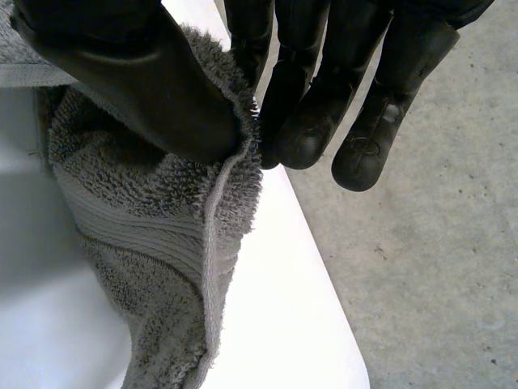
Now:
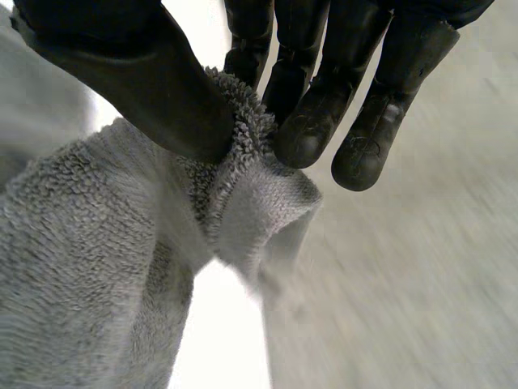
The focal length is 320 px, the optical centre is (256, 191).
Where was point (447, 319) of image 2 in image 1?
[468, 106]
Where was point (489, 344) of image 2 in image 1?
[515, 116]
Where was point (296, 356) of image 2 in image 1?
[324, 193]
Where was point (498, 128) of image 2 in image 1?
out of view
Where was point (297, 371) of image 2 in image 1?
[328, 207]
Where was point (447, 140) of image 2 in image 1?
out of view
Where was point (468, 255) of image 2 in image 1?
[483, 30]
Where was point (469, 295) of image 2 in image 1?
[489, 73]
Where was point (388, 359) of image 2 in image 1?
[414, 165]
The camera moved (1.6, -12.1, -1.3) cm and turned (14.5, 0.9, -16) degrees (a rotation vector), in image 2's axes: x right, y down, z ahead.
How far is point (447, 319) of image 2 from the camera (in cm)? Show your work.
In image 1: (468, 106)
Lens distortion: small
With the camera's turn undone = (468, 106) rotated by (-14.5, -0.9, 16) degrees = (462, 247)
Parallax in y = 247 - 319 = -72 px
Pixels from centre = 247 - 191 = 56 px
Depth = (focal length × move down - pixels from centre × move ahead) / parallax = (320 × (-12.1) - 56 × (-1.3)) / (-72) = (-3872 - (-72.8)) / (-72) = -3799.2 / (-72) = 52.8 cm
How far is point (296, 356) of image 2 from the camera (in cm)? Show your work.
In image 1: (324, 193)
Lens distortion: small
With the camera's turn undone = (324, 193) rotated by (-14.5, -0.9, 16) degrees = (307, 294)
Parallax in y = 294 - 356 = -62 px
Pixels from centre = 294 - 191 = 103 px
Depth = (focal length × move down - pixels from centre × move ahead) / parallax = (320 × (-12.1) - 103 × (-1.3)) / (-62) = (-3872 - (-133.9)) / (-62) = -3738.1 / (-62) = 60.3 cm
